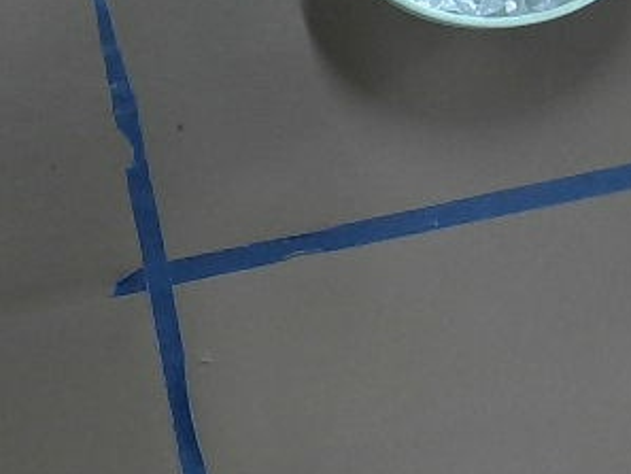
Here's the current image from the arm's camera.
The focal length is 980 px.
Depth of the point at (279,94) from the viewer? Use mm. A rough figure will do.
Roughly 398 mm.
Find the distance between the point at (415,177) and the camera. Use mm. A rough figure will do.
Roughly 399 mm.
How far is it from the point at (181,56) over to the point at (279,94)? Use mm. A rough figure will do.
Roughly 43 mm.
